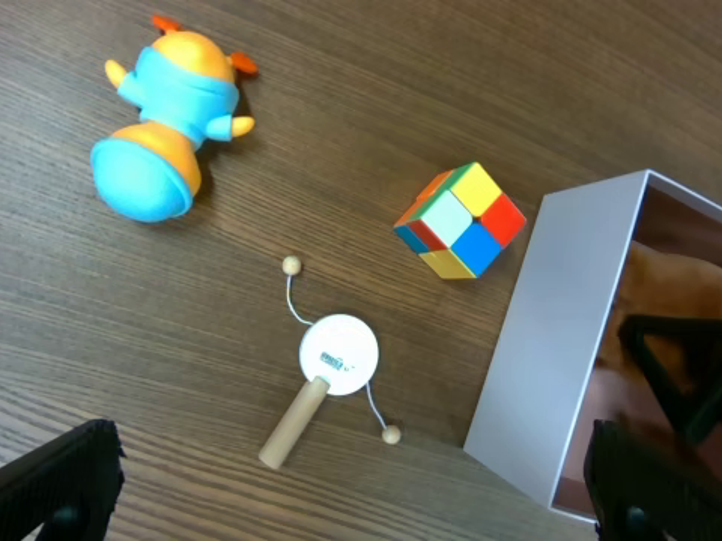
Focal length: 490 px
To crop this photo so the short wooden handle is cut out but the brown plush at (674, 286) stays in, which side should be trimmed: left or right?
left
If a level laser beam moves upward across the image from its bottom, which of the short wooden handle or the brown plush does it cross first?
the short wooden handle
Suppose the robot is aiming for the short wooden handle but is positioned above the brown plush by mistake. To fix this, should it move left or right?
left
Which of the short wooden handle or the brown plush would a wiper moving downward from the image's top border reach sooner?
the brown plush
